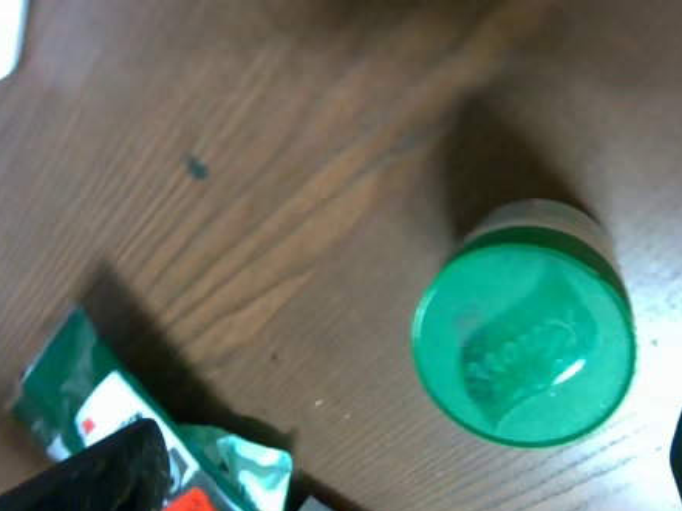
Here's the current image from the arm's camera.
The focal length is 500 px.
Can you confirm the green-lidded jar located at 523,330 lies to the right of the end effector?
Yes.
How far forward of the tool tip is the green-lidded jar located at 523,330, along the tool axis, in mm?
Roughly 54 millimetres ahead of the tips.
